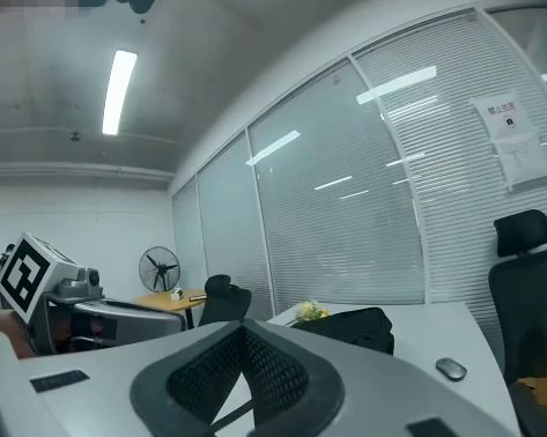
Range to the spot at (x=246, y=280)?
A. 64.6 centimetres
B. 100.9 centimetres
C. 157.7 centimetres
C
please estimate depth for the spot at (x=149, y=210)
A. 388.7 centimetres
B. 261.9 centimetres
B
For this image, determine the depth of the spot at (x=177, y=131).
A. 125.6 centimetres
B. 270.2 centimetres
B
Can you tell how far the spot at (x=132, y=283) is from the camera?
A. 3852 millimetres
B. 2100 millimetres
B
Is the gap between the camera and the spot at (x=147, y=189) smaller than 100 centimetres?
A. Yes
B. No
B
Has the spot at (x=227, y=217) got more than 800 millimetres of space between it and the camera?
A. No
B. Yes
B
